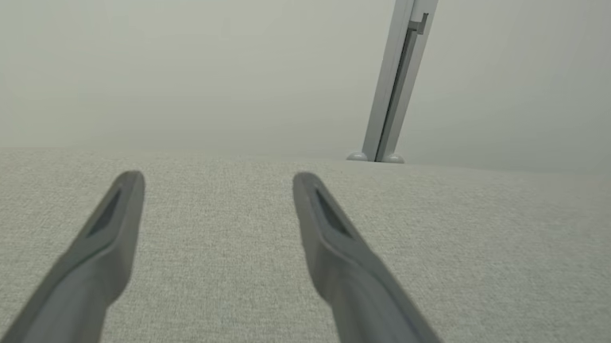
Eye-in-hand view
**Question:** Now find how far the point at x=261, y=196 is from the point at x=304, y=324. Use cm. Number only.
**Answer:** 14.8

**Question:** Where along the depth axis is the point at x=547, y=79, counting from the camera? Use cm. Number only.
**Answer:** 78.4

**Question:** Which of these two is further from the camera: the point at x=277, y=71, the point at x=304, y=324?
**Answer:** point at x=277, y=71

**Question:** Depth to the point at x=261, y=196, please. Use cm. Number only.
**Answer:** 37.1

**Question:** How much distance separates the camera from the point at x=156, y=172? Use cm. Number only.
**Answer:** 39.3

